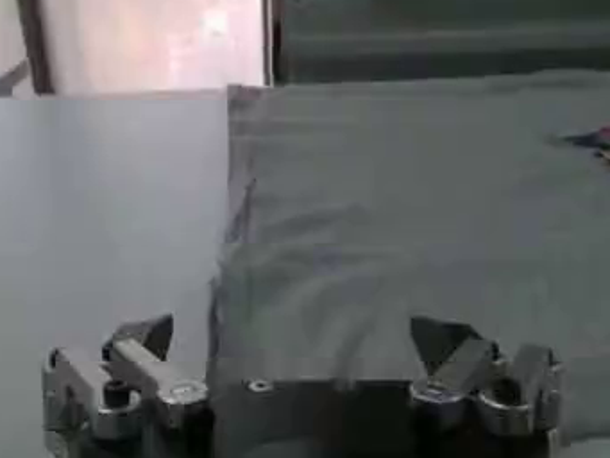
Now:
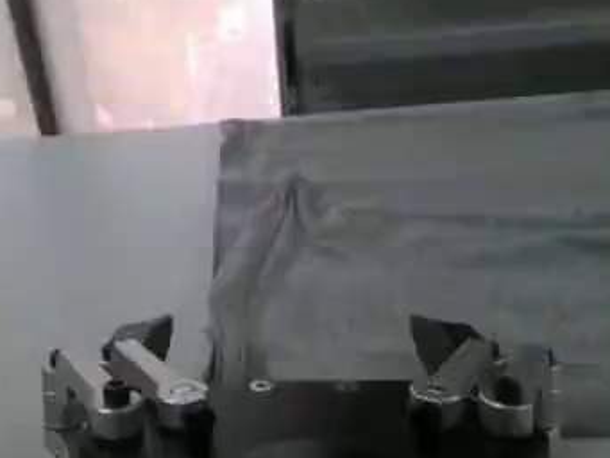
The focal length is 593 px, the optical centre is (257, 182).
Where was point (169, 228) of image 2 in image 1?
[196, 148]
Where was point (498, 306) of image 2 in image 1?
[411, 187]
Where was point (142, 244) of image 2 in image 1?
[179, 156]
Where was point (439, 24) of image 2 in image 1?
[404, 27]
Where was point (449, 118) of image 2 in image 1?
[398, 90]
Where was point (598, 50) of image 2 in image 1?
[543, 59]
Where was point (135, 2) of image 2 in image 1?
out of view
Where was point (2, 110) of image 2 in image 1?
hidden
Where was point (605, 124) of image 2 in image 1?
[507, 96]
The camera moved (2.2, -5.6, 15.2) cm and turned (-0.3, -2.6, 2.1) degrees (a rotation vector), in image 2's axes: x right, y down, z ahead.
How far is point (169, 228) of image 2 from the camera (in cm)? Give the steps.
Match in image 1: (196, 148)
Lens distortion: small
With the camera's turn undone = (196, 148) rotated by (0.3, 2.6, -2.1) degrees = (222, 147)
Shift in y = 147 − 228 = -81 px
Pixels from centre = 147 − 182 = -35 px
Depth = (focal length × move down − pixels from centre × move ahead) ÷ shift = (593 × (-5.6) − (-35) × 15.2) ÷ (-81) = (-3320.8 − (-532)) ÷ (-81) = -2788.8 ÷ (-81) = 34.4 cm
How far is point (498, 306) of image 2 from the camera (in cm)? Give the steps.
Match in image 1: (411, 187)
Lens distortion: small
With the camera's turn undone = (411, 187) rotated by (0.3, 2.6, -2.1) degrees = (440, 178)
Shift in y = 178 − 306 = -128 px
Pixels from centre = 178 − 182 = -4 px
Depth = (focal length × move down − pixels from centre × move ahead) ÷ shift = (593 × (-5.6) − (-4) × 15.2) ÷ (-128) = (-3320.8 − (-60.8)) ÷ (-128) = -3260 ÷ (-128) = 25.5 cm
